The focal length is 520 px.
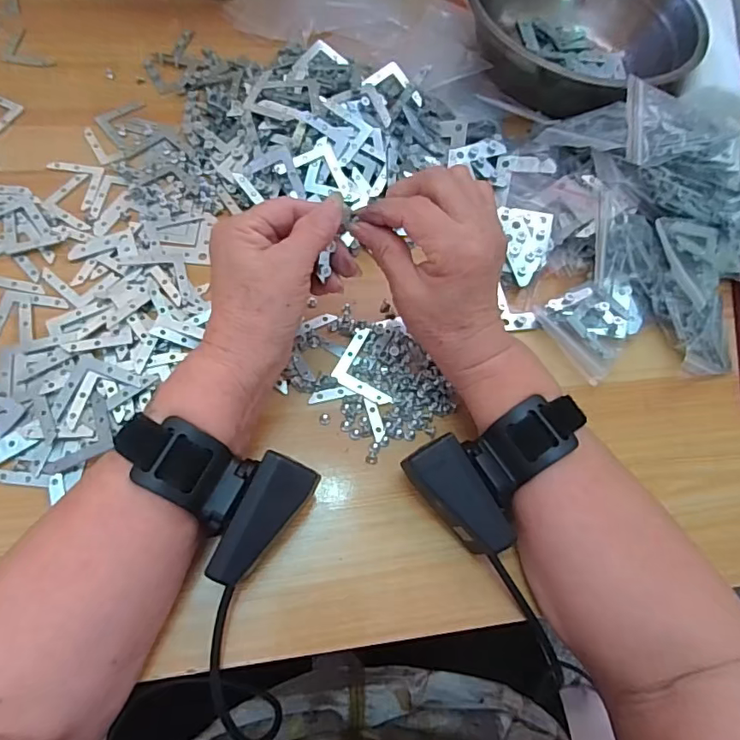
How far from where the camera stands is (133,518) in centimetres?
23.8

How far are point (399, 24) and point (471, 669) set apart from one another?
0.64 metres

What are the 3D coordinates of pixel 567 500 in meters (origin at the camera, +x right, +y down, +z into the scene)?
(0.104, 0.069, 0.278)

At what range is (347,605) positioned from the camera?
0.29m

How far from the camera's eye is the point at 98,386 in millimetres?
321

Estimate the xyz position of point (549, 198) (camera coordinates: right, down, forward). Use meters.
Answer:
(0.142, -0.136, 0.418)

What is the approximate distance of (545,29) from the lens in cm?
53.7

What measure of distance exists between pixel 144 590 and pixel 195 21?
19.83 inches

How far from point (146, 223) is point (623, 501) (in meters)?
0.36

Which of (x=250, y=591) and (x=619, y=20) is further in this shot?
(x=619, y=20)

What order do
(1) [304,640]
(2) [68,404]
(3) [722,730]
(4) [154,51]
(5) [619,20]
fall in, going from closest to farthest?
1. (3) [722,730]
2. (1) [304,640]
3. (2) [68,404]
4. (4) [154,51]
5. (5) [619,20]

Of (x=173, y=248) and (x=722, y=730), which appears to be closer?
(x=722, y=730)

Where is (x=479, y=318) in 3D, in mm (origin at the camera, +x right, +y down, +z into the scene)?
(59, -28, 287)

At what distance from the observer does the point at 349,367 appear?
13.82 inches

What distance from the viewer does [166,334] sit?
340mm

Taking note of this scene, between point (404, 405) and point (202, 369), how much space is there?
0.14 meters

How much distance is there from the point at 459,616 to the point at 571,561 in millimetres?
71

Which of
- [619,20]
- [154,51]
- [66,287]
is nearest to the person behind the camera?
[66,287]

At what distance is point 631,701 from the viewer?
0.27 metres

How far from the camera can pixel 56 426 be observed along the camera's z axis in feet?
1.01

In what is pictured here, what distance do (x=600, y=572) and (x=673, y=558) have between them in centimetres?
3.6

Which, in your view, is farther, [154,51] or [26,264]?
[154,51]

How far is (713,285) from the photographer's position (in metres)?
0.39
